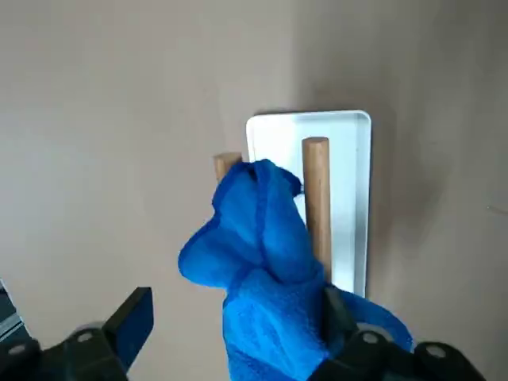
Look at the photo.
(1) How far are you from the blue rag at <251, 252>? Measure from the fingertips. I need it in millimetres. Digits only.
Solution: 32
